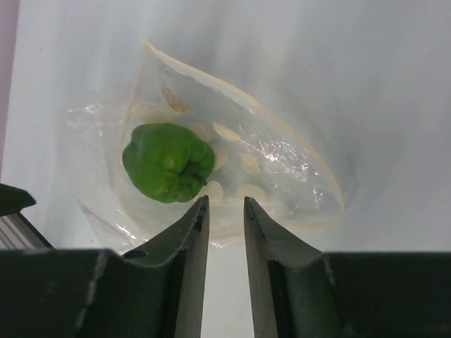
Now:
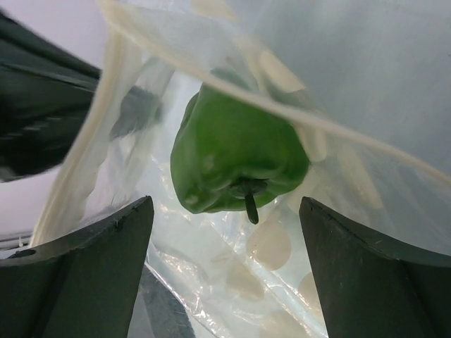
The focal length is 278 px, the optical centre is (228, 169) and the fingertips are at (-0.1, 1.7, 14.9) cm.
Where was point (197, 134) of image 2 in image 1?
[155, 150]
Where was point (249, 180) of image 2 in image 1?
[192, 164]
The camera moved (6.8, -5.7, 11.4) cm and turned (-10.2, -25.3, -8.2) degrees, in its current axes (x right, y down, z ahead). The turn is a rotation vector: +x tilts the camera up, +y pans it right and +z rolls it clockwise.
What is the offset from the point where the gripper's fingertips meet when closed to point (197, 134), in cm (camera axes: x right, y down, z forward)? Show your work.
Match in image 1: (155, 150)
Lens distortion: small
Corrected for the turn = (155, 150) rotated by (10.2, 25.3, 8.2) degrees = (287, 98)
Disparity in x = 287 − 197 = 90 px
Pixels from centre = 287 − 228 = 59 px
Depth = (focal length × move right − pixels from centre × move ahead) / disparity = (278 × 6.8 − 59 × 11.4) / 90 = (1890.4 − 672.6) / 90 = 1217.8 / 90 = 13.5 cm
Right of the camera = (x − centre x) × depth / focal length = (197 − 228) × 13.5 / 278 = -1.5 cm
Down from the camera = (y − centre y) × depth / focal length = (134 − 169) × 13.5 / 278 = -1.7 cm
From the fingertips = (right, down, depth) − fingertips = (-1.5, -1.7, 13.5) − (-0.1, 1.7, 14.9) = (-1.4, -3.4, -1.4) cm
If I closed now, would that point be between the fingertips? no
